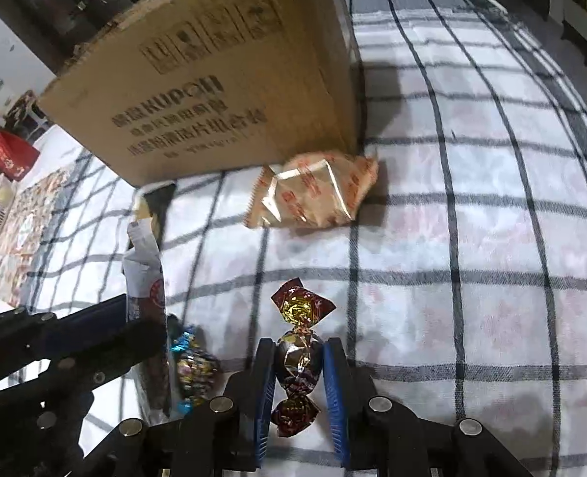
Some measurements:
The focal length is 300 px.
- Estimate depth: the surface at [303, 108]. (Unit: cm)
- That's 17.1 cm.
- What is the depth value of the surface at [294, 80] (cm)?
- About 15.3 cm.
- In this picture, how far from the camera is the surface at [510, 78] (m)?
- Its depth is about 0.200 m.
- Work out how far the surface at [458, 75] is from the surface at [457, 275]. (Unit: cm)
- ~19.5 cm
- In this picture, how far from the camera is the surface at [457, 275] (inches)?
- I'd estimate 6.0 in.
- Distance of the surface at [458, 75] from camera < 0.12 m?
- no
